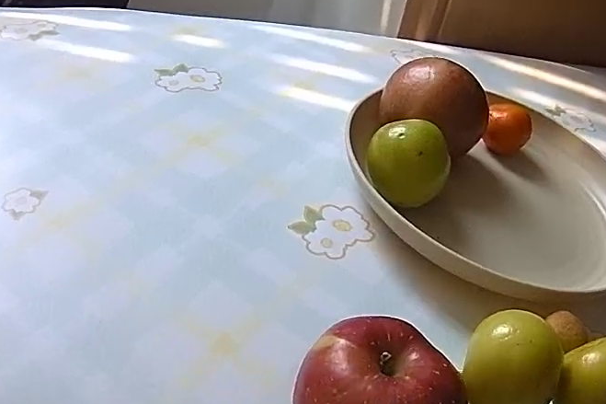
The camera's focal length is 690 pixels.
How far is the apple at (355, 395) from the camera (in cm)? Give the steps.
True size ≈ 5.9 cm
Opposite edges: (292, 399), (464, 390)
Apparent size = √((464 − 292)² + (399 − 390)²) = 172 px
Distance from the camera = focal length × true size ÷ apparent size = 690 × 5.9 ÷ 172 = 23.7 cm
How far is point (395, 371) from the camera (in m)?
0.232
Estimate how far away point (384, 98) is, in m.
0.395
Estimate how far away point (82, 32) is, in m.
0.478
